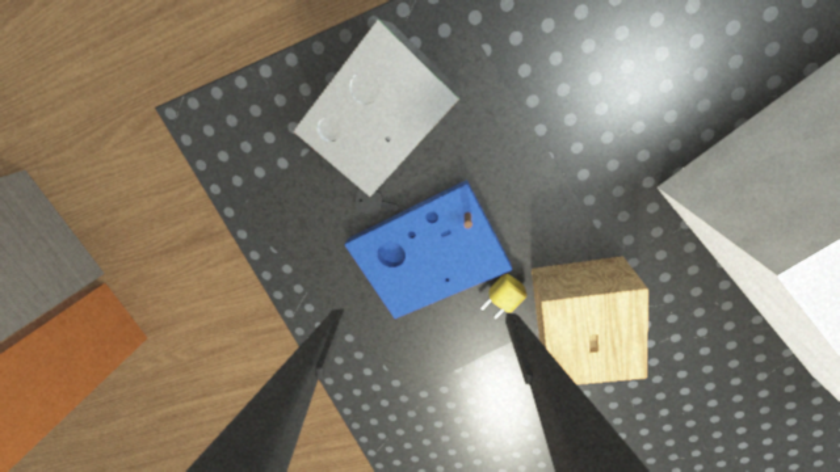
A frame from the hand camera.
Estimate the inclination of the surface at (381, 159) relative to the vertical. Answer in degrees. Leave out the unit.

90

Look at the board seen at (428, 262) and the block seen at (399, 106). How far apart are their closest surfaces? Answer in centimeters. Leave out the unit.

5

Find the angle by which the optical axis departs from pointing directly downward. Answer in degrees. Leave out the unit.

25

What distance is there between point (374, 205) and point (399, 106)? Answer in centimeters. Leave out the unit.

13

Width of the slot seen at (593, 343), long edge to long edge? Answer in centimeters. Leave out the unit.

1

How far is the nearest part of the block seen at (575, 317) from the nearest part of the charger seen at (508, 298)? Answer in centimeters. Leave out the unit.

1

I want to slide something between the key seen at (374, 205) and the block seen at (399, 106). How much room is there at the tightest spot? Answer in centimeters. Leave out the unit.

2

